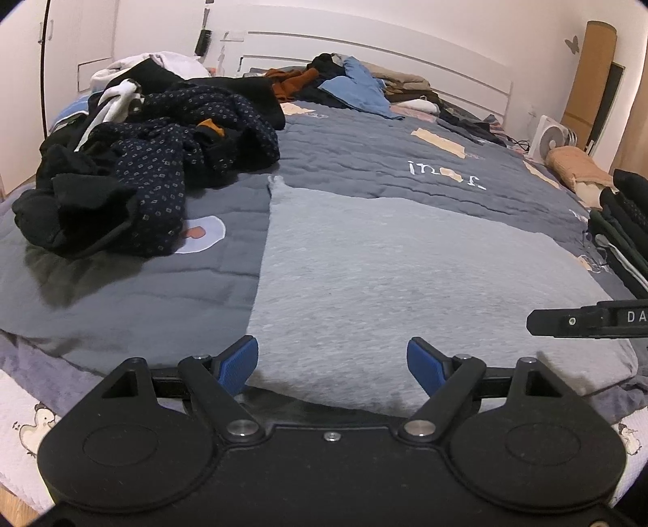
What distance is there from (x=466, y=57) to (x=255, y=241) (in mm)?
1949

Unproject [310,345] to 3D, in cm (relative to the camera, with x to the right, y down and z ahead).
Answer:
(-1.4, 5.1, 19.2)

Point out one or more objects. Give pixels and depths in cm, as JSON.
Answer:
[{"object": "white headboard", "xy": [365, 53], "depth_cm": 146.5}, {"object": "dark grey quilted bedspread", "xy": [365, 154], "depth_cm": 60.8}, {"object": "blue garment", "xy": [361, 87], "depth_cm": 108.8}]

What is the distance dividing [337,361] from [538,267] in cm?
31.8

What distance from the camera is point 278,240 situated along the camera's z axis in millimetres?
280

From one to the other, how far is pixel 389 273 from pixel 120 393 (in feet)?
0.721

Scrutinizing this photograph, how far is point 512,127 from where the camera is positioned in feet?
5.637

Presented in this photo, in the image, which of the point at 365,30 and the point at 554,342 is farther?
the point at 365,30

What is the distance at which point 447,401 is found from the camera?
0.229ft

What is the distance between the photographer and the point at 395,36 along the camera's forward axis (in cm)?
139.2

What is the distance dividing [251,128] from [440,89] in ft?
5.546

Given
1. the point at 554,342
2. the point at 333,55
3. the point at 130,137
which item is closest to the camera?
the point at 554,342

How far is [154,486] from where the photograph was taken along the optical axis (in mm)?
37

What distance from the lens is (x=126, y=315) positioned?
0.666 feet

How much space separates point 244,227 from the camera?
1.050 feet

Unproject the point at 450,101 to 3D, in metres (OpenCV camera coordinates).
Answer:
(0.745, -1.046, 1.605)

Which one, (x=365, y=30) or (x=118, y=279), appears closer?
(x=118, y=279)

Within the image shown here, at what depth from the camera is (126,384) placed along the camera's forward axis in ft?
0.250
